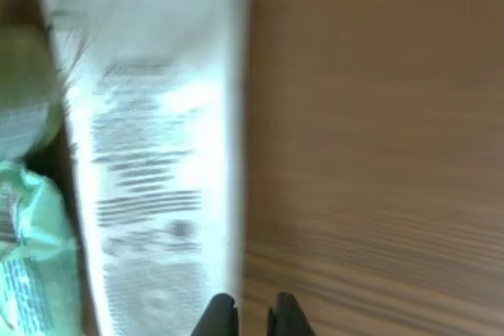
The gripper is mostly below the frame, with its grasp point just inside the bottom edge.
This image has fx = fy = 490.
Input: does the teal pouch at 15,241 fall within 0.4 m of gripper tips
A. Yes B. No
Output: A
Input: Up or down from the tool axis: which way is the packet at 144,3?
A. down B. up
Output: B
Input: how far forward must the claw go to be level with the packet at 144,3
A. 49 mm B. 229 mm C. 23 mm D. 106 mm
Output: D
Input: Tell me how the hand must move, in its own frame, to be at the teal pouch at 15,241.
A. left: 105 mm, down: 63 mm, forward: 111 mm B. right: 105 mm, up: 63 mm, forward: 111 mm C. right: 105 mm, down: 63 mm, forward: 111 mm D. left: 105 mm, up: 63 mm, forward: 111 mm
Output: A
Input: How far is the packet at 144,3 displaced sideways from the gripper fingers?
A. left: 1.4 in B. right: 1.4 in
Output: A
